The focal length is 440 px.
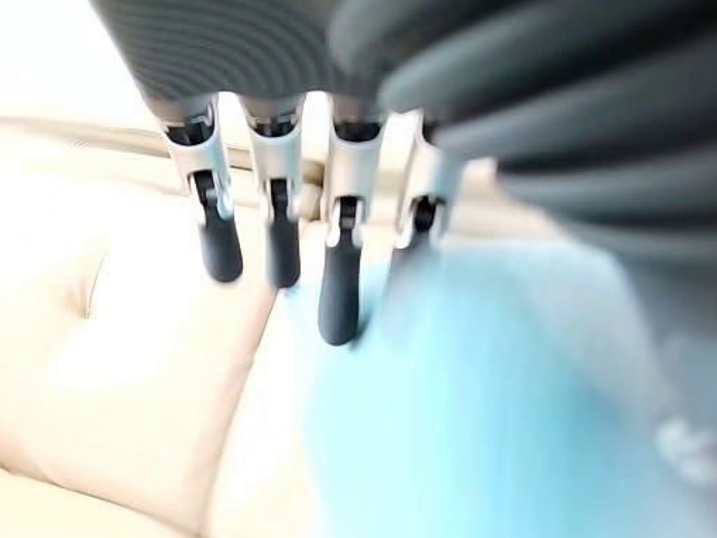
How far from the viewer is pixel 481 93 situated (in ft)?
0.190

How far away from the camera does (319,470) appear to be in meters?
0.189

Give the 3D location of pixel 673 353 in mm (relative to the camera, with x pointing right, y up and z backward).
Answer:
(110, -30, -156)

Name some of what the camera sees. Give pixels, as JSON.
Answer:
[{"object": "cushion", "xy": [491, 429]}]

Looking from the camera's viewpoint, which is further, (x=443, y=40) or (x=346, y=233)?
(x=346, y=233)

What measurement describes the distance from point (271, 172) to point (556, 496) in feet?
0.480

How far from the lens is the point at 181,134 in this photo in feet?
0.383

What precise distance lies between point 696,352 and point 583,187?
5.11 inches

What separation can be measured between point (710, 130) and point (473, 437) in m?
0.141

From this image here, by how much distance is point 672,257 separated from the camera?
2.97 inches

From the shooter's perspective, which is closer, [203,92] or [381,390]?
[203,92]

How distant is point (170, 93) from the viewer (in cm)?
7.8

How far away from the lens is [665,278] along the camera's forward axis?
8.1cm

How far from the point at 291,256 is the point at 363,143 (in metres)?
0.087

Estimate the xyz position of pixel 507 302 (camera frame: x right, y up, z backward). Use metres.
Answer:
(0.059, -0.014, -0.179)

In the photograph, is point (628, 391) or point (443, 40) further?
point (628, 391)

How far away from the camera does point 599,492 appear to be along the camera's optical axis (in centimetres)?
14.6

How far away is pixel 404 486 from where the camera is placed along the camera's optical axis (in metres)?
0.144
